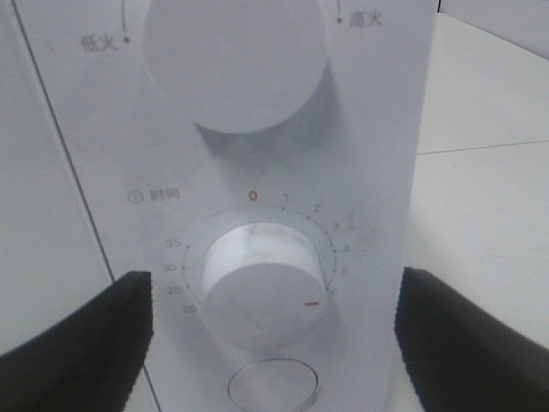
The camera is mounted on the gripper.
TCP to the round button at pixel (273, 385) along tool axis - 30 mm
